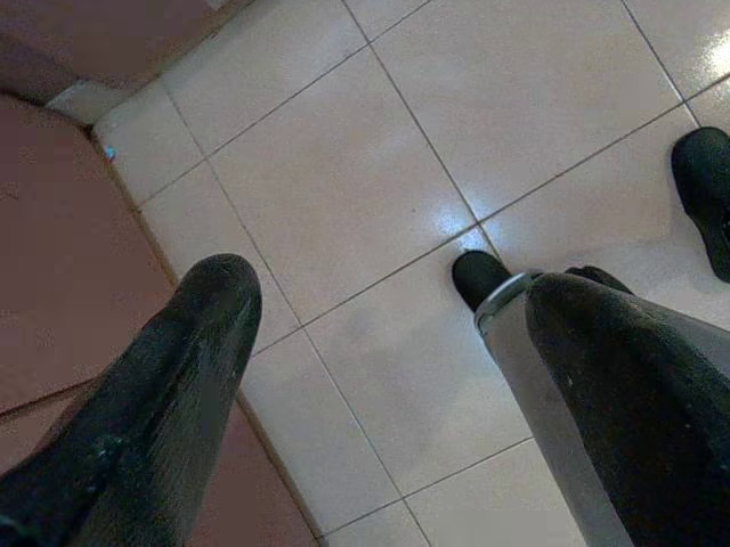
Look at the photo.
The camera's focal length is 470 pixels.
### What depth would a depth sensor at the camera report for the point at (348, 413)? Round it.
Estimated at 0.68 metres.

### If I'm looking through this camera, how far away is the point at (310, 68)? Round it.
The point at (310, 68) sits about 0.65 metres away.

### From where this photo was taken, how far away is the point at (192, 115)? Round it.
I'd say 0.69 metres.

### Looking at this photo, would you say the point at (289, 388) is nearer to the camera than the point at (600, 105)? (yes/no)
no

